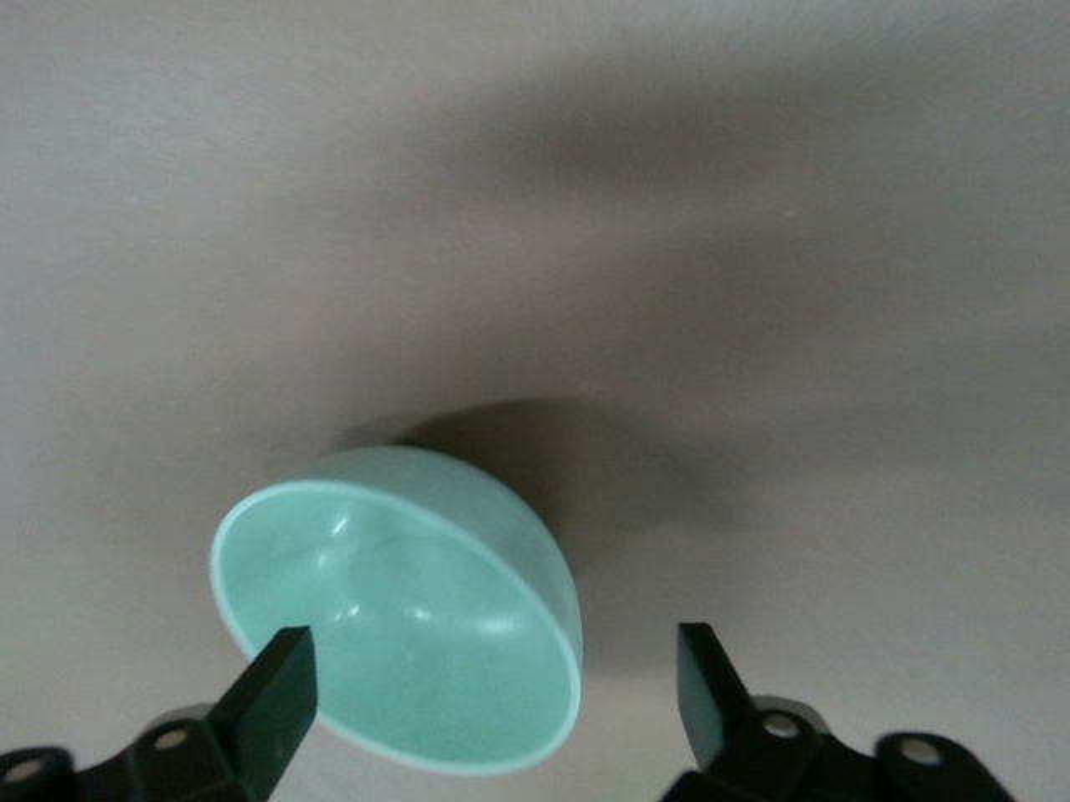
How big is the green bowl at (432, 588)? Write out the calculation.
Actual span ≈ 12.4 cm
Edges: (277, 483), (565, 735)
Span in pixels = √((565 − 277)² + (735 − 483)²) = 383 px
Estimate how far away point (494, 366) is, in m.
0.22
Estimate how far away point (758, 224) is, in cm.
17.3
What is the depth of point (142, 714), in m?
0.42
